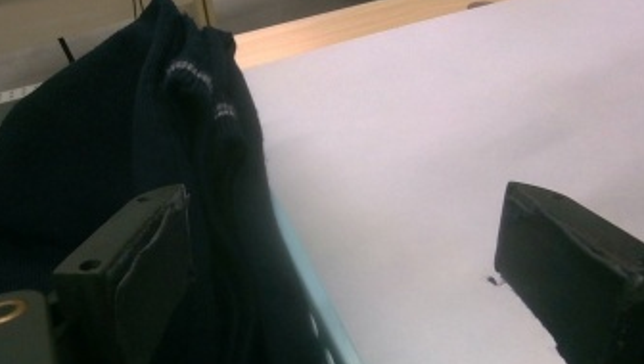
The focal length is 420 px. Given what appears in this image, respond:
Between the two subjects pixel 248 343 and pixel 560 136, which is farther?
pixel 560 136

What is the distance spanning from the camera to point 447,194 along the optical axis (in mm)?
293

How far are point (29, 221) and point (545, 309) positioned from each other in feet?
0.814

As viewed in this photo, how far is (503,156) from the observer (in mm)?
320

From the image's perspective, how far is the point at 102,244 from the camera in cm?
7.2

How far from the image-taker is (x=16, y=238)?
8.87 inches

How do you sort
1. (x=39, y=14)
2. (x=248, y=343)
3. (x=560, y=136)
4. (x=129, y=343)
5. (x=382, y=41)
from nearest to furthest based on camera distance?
1. (x=129, y=343)
2. (x=248, y=343)
3. (x=560, y=136)
4. (x=382, y=41)
5. (x=39, y=14)

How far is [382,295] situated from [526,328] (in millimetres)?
79

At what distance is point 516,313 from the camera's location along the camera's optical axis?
23.6 cm

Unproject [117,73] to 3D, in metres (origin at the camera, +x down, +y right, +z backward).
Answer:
(-0.058, -0.109, -0.217)

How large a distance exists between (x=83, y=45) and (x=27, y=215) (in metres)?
1.747

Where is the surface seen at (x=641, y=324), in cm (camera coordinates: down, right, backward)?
(2.2, 5.0, -6.7)

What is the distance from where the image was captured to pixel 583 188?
0.300 metres

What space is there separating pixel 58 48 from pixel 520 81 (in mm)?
1838

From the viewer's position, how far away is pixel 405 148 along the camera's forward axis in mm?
324

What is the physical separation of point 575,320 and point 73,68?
0.800ft

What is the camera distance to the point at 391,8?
52.3 cm

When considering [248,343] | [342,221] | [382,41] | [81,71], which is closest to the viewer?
[248,343]

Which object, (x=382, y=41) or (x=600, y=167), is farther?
(x=382, y=41)

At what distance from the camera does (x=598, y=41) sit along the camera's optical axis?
43.6 centimetres

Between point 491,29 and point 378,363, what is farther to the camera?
point 491,29

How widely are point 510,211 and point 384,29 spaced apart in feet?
1.431

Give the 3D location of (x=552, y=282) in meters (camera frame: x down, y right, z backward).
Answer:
(0.019, 0.044, -0.081)
